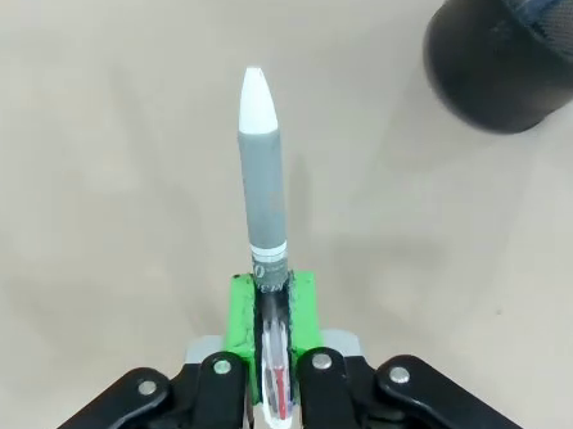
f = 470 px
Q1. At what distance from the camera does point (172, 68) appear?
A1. 23.9 cm

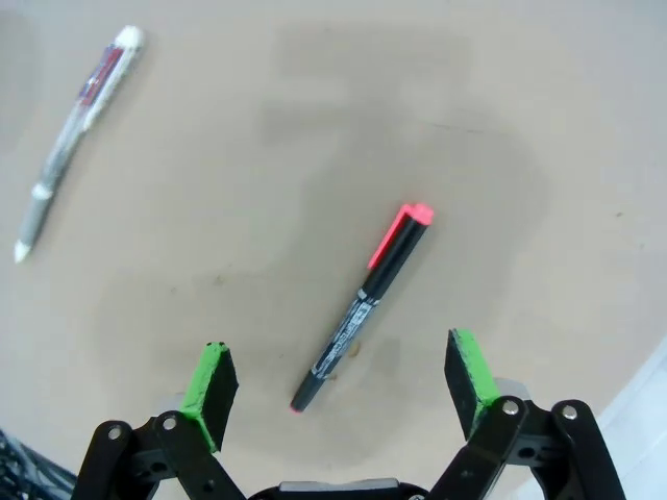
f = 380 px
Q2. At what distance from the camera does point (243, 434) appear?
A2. 22.7 cm

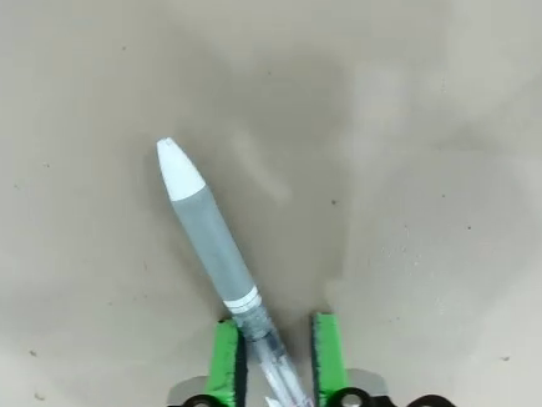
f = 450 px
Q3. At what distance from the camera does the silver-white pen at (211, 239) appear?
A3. 12.8 cm

